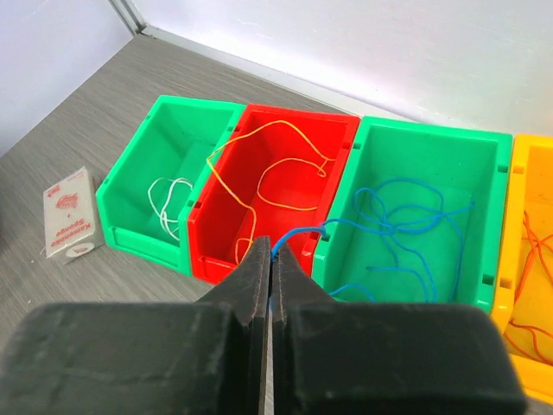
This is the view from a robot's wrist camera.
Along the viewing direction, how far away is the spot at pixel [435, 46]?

The camera is separated from the spot at pixel [435, 46] by 315 millimetres.

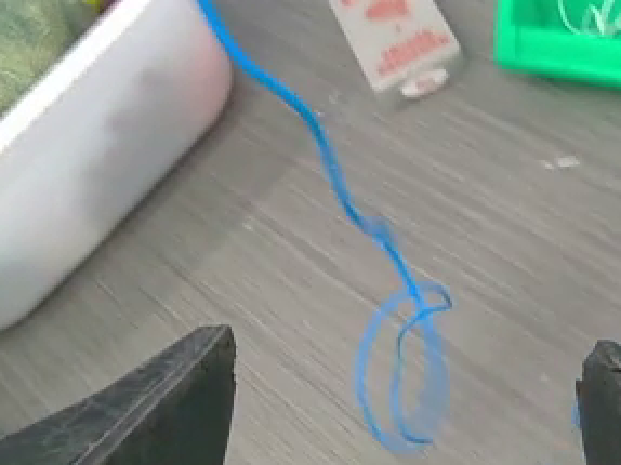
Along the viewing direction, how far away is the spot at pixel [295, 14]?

The camera is separated from the spot at pixel [295, 14] by 700 millimetres.

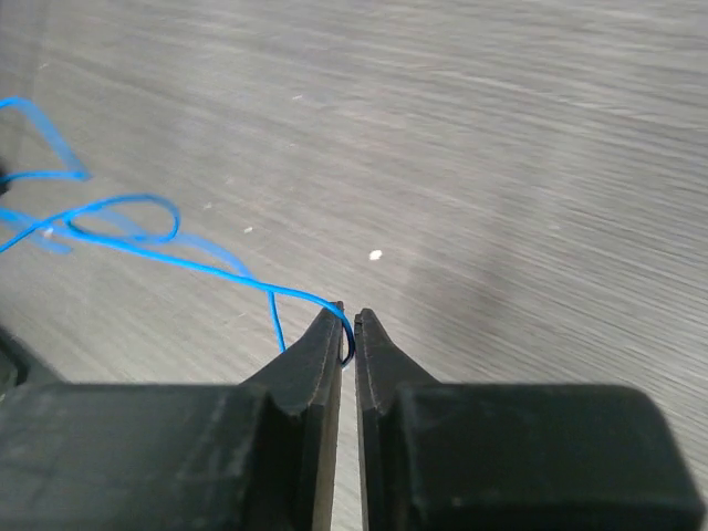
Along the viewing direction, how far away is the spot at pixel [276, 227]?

The camera is separated from the spot at pixel [276, 227] by 240 millimetres.

